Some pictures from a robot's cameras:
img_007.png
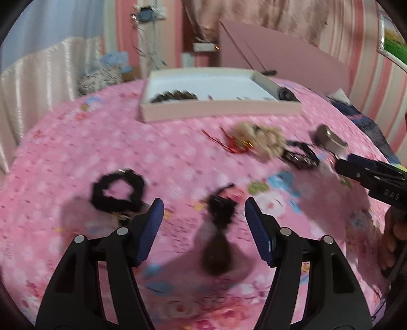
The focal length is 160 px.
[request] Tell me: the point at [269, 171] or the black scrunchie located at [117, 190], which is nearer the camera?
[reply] black scrunchie located at [117, 190]
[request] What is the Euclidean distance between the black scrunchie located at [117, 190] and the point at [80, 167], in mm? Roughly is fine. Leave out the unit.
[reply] 83
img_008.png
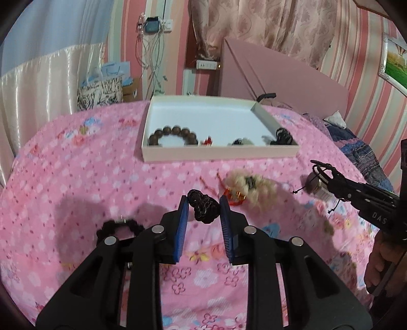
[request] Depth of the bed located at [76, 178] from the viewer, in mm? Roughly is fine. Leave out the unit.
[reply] 203
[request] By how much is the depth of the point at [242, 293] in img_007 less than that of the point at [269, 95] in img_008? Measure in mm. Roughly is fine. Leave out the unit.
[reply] 963
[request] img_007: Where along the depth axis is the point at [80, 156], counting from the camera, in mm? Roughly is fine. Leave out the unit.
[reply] 185
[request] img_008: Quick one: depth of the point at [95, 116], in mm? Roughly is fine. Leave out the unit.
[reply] 330
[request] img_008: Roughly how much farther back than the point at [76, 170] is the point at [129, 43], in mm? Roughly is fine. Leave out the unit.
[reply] 498
